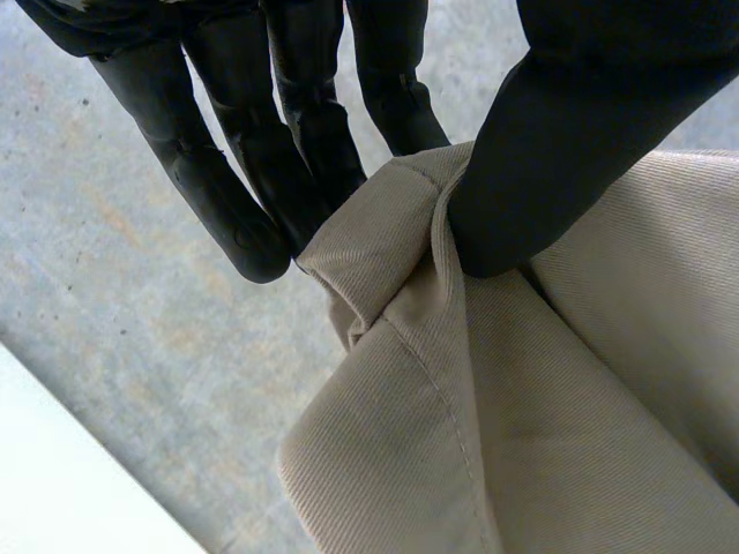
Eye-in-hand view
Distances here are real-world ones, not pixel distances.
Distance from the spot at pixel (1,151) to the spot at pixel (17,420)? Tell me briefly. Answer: Somewhere around 36.7 centimeters.
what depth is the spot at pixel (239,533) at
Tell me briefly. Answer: Estimated at 66.6 centimeters.
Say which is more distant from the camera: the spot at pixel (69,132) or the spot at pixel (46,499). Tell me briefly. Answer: Probably the spot at pixel (69,132).
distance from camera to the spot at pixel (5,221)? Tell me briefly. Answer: The spot at pixel (5,221) sits about 62.2 centimeters away.
